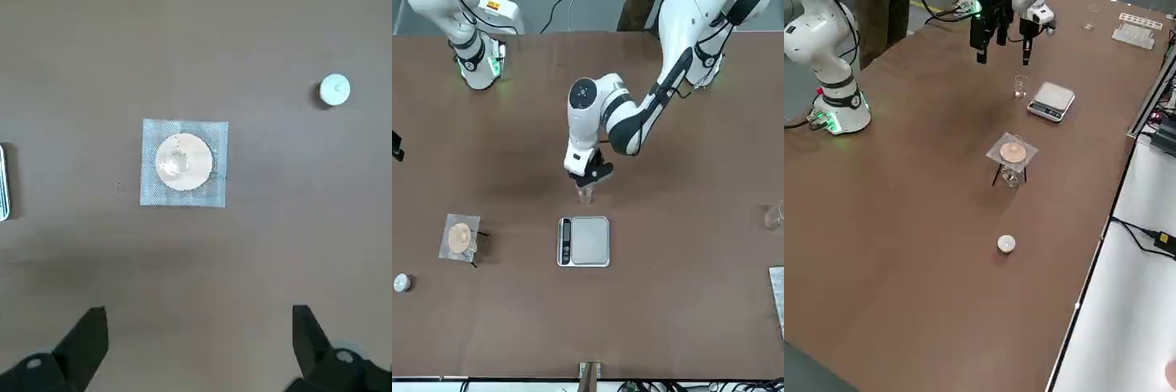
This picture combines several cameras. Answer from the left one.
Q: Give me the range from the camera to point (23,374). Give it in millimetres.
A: Looks like 96 mm.
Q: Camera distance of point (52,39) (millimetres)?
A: It's 598 mm away.
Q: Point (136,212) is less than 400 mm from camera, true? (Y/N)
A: N
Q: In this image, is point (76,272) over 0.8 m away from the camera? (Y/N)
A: N
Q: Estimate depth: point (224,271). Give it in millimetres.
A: 606 mm.
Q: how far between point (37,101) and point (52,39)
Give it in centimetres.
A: I get 11.6 cm.
